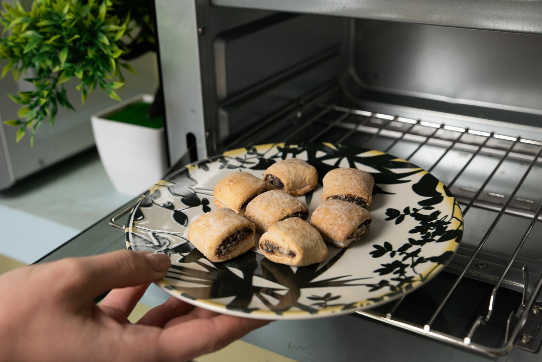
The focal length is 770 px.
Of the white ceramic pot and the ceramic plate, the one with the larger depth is the white ceramic pot.
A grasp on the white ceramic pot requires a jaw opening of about 71 mm.
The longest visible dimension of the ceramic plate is 236 mm.
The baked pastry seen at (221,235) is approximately 46 mm in width.
